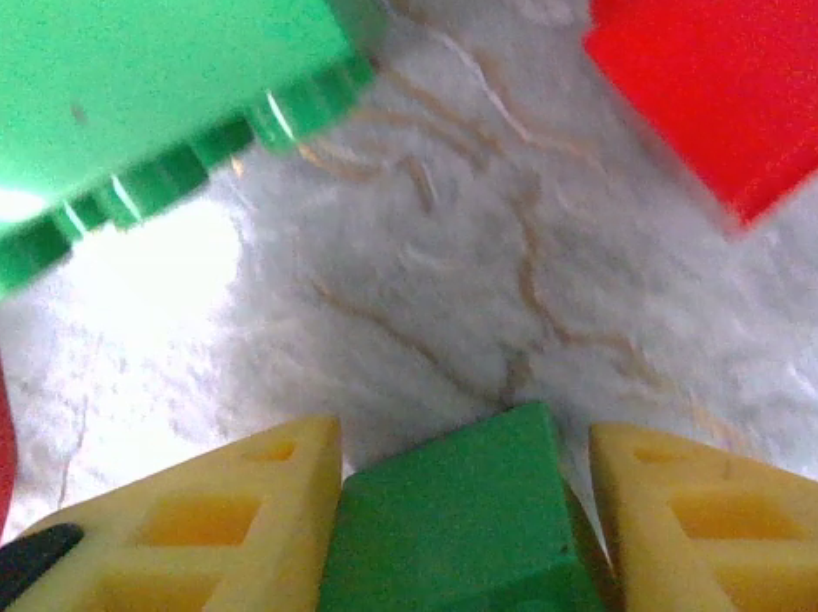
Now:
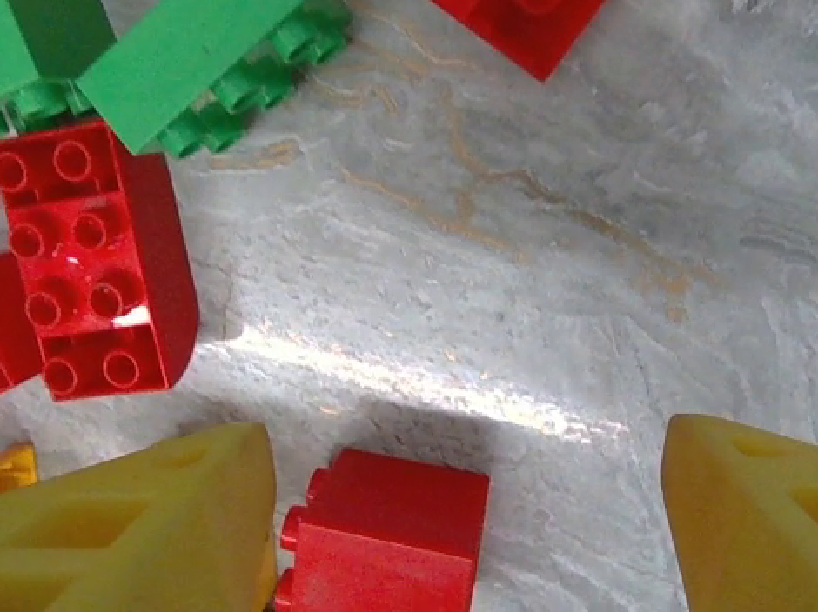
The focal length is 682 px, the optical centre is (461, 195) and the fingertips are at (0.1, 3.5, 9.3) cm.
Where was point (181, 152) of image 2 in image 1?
out of view
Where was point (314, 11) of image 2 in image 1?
[353, 54]
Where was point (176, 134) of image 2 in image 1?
out of view
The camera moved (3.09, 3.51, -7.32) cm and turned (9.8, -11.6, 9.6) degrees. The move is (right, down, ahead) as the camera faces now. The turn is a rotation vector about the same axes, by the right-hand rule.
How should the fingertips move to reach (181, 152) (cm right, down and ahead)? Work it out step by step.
Match in image 1: out of view, so can't triangulate
Depth ≈ 14.2 cm
Right of the camera = (x - centre x) · depth / focal length = (181 - 461) · 14.2 / 682 = -5.8 cm
Down from the camera = (y - centre y) · depth / focal length = (152 - 195) · 14.2 / 682 = -0.9 cm
From the fingertips = (right, down, depth) - fingertips = (-5.8, -0.9, 14.2) - (0.1, 3.5, 9.3) = (-5.9, -4.4, 4.9) cm
Between the fingers? no
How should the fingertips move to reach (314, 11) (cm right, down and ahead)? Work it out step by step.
Match in image 1: (353, 54)
Lens distortion: small
Without the rotation = (353, 54) rotated by (-9.8, 11.6, -9.6) degrees = (481, 181)
Disparity in y = 181 - 11 = 170 px
Pixels from centre = 181 - 195 = -14 px
Depth = (focal length · move down - pixels from centre · move ahead) / disparity = (682 · 3.51 - (-14) · (-7.32)) / 170 = (2393.82 - 102.48) / 170 = 2291.34 / 170 = 13.5 cm
Right of the camera = (x - centre x) · depth / focal length = (314 - 461) · 13.5 / 682 = -2.9 cm
Down from the camera = (y - centre y) · depth / focal length = (11 - 195) · 13.5 / 682 = -3.6 cm
From the fingertips = (right, down, depth) - fingertips = (-2.9, -3.6, 13.5) - (0.1, 3.5, 9.3) = (-3.0, -7.1, 4.2) cm
Between the fingers? no
